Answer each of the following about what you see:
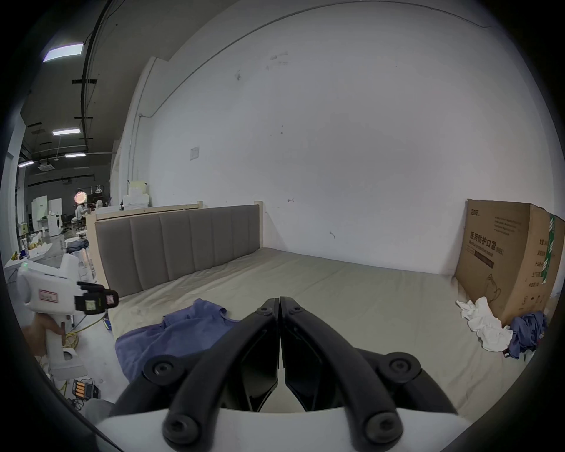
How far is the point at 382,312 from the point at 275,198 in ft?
3.539

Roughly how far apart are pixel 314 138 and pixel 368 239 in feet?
2.628

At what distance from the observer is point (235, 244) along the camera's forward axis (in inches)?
44.56

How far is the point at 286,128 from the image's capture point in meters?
1.180

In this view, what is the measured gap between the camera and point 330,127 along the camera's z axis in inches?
39.66

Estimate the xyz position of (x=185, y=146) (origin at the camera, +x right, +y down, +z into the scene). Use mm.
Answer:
(-1396, -1144, 1971)

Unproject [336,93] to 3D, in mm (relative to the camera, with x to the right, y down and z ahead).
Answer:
(390, -973, 927)

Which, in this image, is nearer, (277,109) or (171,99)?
(277,109)

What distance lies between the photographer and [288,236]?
131.2 centimetres

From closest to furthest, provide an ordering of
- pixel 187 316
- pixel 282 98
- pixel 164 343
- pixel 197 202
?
1. pixel 164 343
2. pixel 187 316
3. pixel 282 98
4. pixel 197 202

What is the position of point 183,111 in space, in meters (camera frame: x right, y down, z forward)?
(-1.589, -1.842, 1.967)

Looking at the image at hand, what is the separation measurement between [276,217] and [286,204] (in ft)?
0.452

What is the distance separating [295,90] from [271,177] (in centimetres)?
77.9

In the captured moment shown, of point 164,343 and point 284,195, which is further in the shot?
point 284,195

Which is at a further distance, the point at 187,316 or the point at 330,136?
the point at 330,136

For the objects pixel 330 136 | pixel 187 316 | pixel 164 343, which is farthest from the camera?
pixel 330 136

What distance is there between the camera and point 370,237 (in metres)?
0.991

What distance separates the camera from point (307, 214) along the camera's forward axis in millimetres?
1204

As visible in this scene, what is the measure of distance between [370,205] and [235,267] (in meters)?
0.923

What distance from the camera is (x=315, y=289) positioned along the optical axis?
0.736 m

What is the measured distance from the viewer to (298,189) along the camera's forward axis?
1210 mm

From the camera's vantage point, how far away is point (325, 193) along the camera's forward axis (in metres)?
1.114

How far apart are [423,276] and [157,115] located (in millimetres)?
5264
